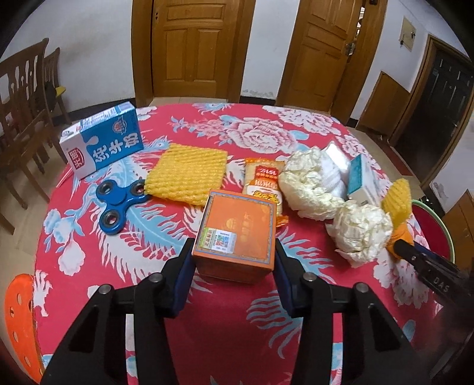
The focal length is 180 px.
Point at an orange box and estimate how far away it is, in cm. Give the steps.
Location: (234, 245)
Opposite edges: (199, 229), (274, 244)
Size in the image = √((274 − 199)² + (244 − 229)²) = 76 px
Actual size ≈ 4.2 cm
Depth = focal length × actual size / size in the image = 180 × 4.2 / 76 = 9.9 cm
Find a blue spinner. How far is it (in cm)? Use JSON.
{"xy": [119, 198], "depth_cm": 15.9}
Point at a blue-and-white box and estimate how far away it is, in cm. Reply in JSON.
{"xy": [106, 136], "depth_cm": 17.5}
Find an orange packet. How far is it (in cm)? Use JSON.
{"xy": [262, 171], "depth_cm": 19.0}
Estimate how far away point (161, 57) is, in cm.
128.4
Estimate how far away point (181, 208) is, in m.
0.174
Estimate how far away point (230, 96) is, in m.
1.509
